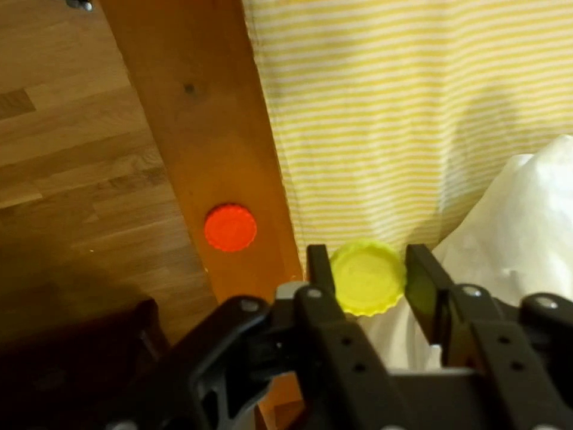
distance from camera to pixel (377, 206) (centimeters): 41.1
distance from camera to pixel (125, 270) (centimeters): 137.7
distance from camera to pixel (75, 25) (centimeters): 98.8
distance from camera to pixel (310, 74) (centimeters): 33.6
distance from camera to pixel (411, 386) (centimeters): 9.2
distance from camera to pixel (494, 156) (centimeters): 40.8
